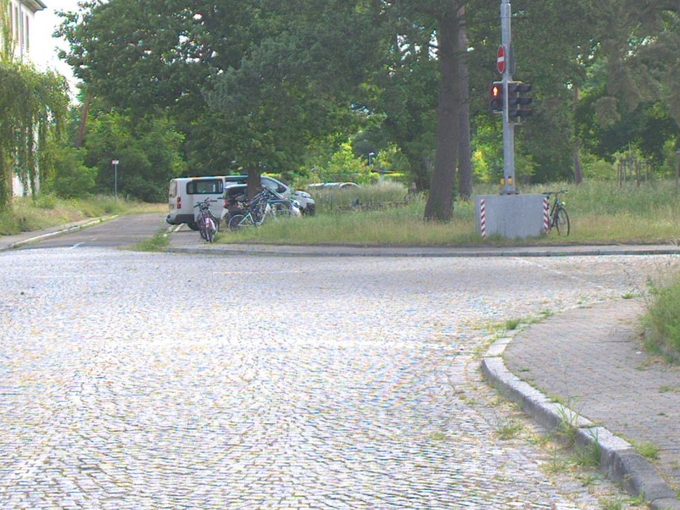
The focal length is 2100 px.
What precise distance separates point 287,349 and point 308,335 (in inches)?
60.1

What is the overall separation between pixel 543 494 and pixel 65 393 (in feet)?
18.6

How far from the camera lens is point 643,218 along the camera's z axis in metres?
49.7

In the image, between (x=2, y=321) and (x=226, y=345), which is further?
(x=2, y=321)

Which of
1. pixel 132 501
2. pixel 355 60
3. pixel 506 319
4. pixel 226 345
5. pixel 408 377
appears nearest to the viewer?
pixel 132 501

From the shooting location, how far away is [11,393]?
1563cm

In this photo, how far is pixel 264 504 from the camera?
10.1 meters

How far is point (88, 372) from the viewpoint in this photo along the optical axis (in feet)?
55.6

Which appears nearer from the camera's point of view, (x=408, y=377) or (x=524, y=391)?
(x=524, y=391)

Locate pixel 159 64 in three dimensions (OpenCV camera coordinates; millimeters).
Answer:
(-5548, -5790, 64160)

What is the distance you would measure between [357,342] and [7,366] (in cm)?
369

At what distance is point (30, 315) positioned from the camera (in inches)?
978

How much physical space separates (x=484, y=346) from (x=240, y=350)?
8.42 feet

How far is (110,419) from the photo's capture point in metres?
13.6

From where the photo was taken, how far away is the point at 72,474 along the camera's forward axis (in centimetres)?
1108

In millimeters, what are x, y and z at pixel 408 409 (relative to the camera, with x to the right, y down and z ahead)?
(463, 1042, 14260)

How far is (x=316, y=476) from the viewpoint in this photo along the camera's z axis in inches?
438

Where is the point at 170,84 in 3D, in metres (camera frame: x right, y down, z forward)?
(-5.16, -5.15, 63.89)

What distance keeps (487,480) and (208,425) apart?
280cm

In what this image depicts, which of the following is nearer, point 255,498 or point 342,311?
point 255,498

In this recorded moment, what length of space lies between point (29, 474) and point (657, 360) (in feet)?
22.7

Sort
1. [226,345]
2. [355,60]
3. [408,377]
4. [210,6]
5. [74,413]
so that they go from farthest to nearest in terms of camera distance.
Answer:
[210,6], [355,60], [226,345], [408,377], [74,413]

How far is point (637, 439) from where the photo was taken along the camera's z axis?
1164 centimetres
